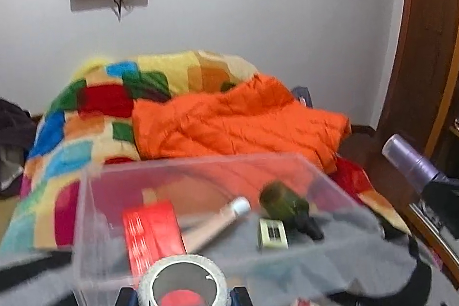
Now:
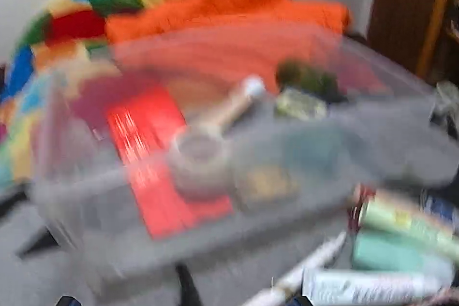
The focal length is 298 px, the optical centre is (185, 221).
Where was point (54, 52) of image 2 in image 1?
[84, 123]
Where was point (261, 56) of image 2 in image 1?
[252, 180]
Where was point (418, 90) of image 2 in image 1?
[373, 225]
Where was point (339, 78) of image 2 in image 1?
[311, 204]
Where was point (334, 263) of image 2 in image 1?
out of view
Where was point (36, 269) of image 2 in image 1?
out of view
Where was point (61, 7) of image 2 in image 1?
[96, 78]
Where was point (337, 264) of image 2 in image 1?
out of view
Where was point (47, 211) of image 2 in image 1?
[79, 294]
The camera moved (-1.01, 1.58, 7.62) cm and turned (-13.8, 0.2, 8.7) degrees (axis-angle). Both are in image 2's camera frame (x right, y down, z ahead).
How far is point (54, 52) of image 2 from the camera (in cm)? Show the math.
Same point in image 1: (84, 123)
Lens distortion: too large to triangulate
Estimated depth ≈ 56.1 cm
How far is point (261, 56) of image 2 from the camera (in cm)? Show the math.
Same point in image 1: (252, 180)
Lens distortion: too large to triangulate
Estimated depth ≈ 24.4 cm
